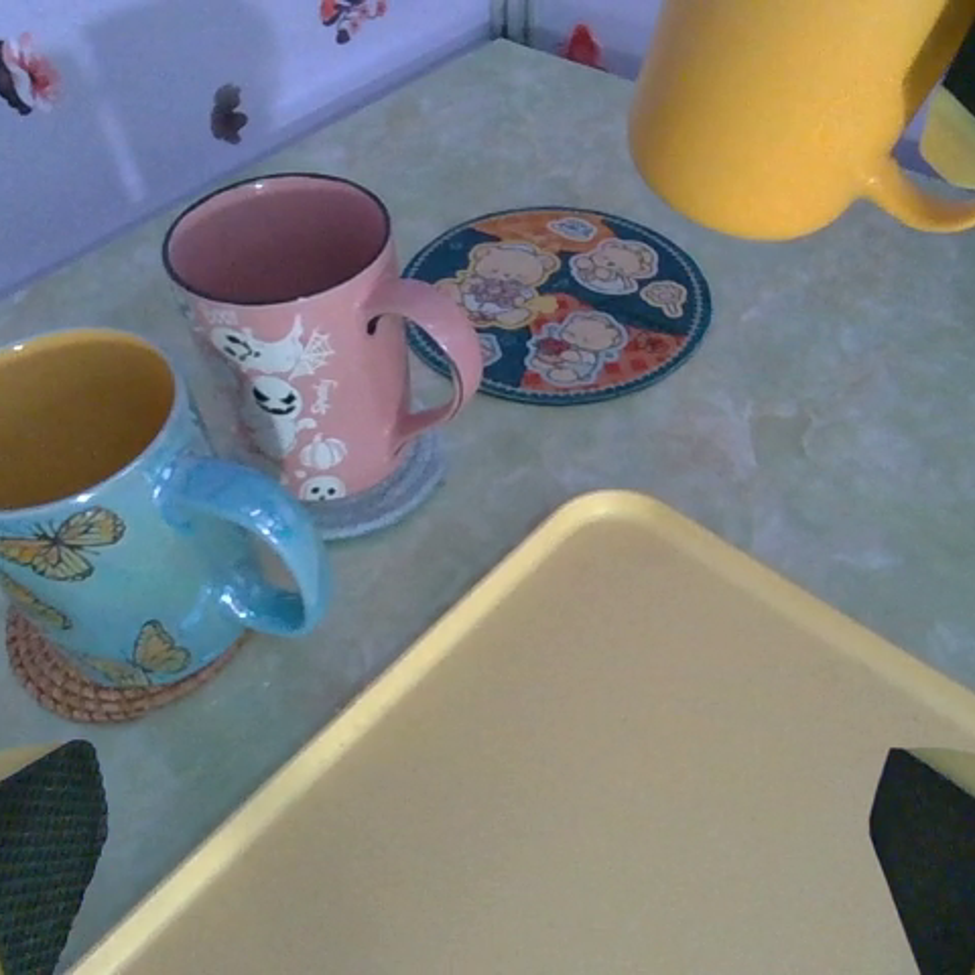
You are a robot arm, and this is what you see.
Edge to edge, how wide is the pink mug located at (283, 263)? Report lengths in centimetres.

7.8

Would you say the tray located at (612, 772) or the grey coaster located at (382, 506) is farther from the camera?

grey coaster

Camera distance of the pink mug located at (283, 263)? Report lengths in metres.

0.343

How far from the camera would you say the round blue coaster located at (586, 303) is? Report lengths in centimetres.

46.2

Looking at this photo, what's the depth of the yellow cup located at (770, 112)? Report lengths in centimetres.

21.1

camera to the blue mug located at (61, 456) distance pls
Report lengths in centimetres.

29.4

